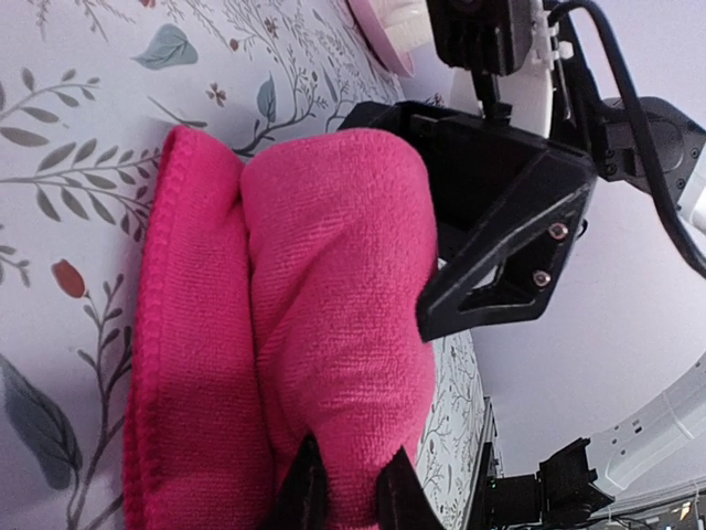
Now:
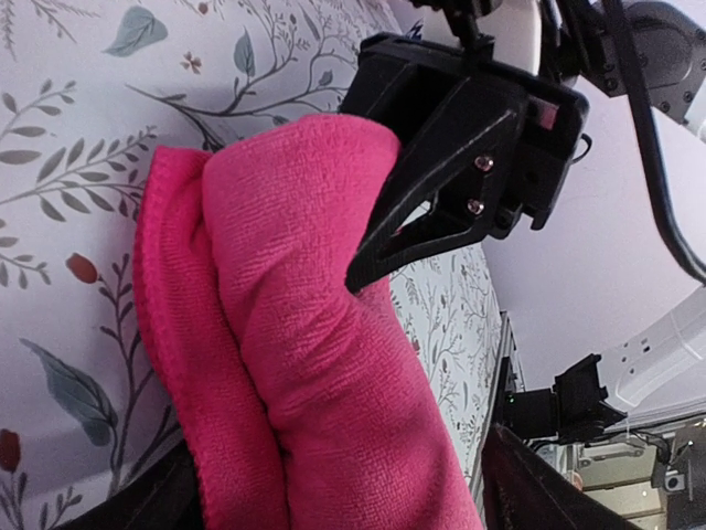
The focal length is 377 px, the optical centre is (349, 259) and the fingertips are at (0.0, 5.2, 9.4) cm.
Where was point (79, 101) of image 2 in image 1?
[100, 99]
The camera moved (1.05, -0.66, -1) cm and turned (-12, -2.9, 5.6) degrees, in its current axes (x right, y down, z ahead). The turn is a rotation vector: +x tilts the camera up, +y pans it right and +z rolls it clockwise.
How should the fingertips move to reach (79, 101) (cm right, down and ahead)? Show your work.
In image 1: (100, 99)
Lens distortion: too large to triangulate
Estimated depth ≈ 8.4 cm
Right of the camera ≈ -8.0 cm
Down from the camera ≈ -4.7 cm
Offset = (right, down, depth) − fingertips = (-8.0, -4.7, 8.4) − (0.0, 5.2, 9.4) = (-8.0, -9.9, -1.0) cm
If I closed now, would that point be between the fingertips? no
